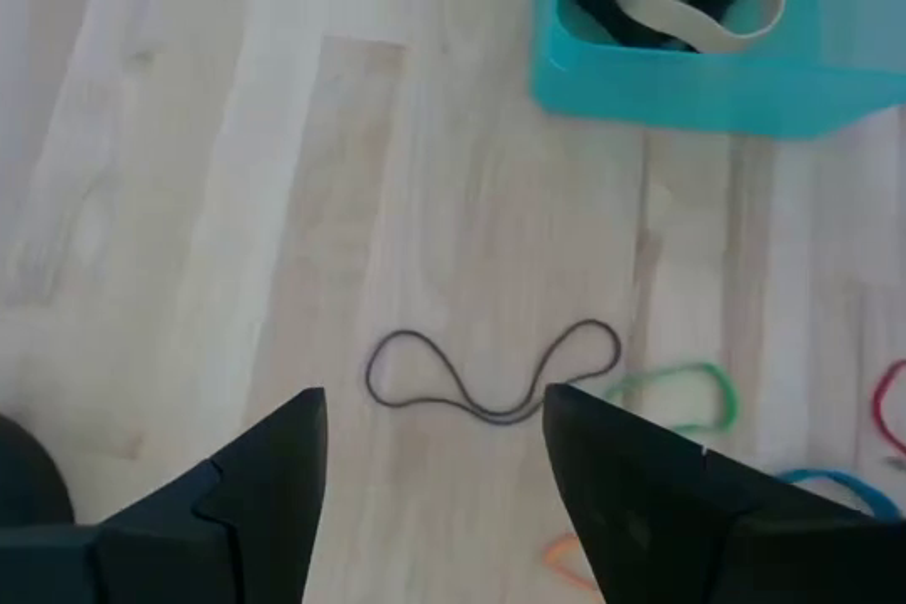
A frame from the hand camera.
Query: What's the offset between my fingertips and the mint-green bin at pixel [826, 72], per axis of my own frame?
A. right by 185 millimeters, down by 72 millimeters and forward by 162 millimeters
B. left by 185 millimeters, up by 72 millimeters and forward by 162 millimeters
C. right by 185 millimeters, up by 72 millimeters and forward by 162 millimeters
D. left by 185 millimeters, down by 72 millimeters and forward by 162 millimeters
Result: C.
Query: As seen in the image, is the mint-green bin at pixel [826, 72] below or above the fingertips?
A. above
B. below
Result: A.
